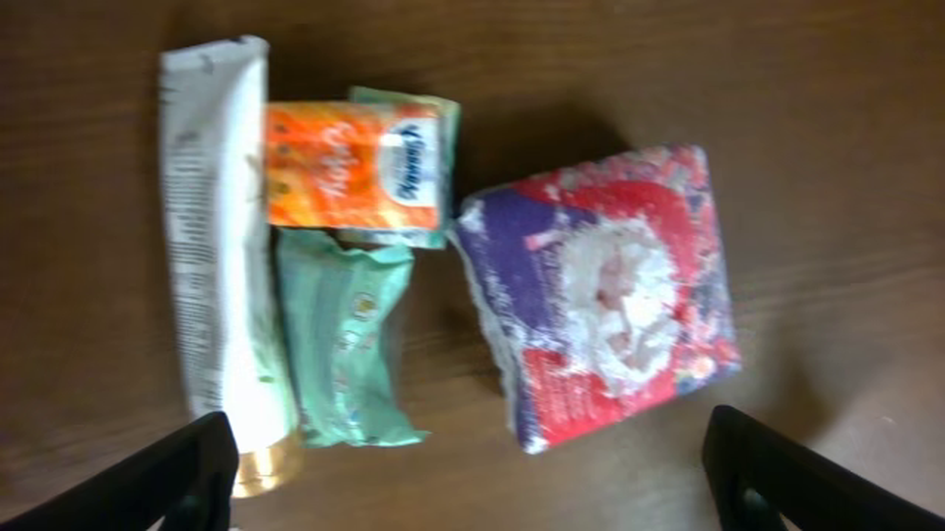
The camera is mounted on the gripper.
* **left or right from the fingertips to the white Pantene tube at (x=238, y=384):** left
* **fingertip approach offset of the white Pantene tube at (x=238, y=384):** 10 centimeters
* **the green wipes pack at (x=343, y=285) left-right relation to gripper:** left
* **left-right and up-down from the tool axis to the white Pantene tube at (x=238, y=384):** 11 centimeters to the left, 7 centimeters down
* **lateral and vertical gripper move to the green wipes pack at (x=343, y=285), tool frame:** 6 centimeters to the left, 3 centimeters down
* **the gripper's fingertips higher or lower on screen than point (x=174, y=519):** higher
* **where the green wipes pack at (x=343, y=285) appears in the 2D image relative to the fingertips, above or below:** above
